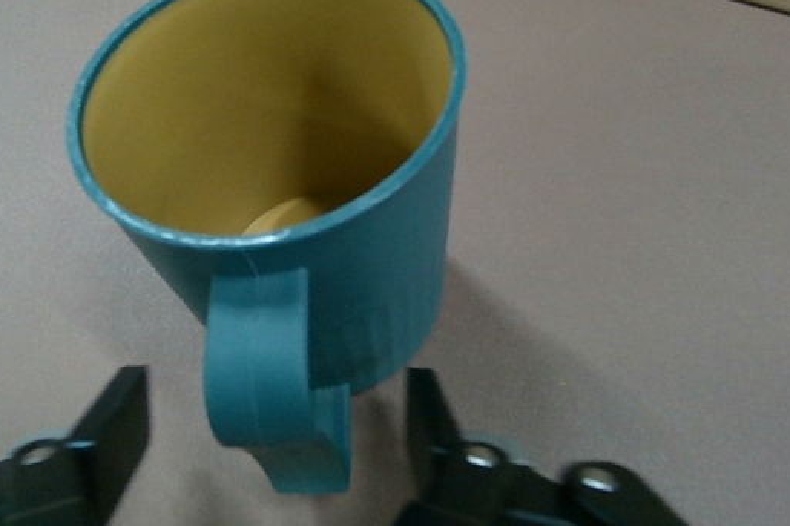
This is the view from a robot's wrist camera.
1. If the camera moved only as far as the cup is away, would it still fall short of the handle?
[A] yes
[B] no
B
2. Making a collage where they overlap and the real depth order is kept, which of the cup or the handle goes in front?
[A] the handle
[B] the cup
A
